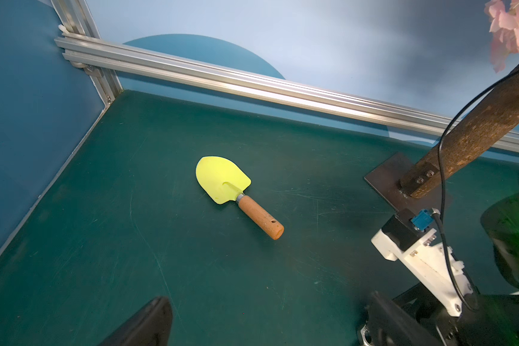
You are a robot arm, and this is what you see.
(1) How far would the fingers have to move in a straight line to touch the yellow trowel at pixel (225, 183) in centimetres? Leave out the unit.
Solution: 25.6
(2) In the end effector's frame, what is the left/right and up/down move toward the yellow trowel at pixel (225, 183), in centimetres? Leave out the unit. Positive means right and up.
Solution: -7.3, -6.5
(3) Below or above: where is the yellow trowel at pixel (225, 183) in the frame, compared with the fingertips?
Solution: above
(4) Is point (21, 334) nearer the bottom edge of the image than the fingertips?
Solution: yes
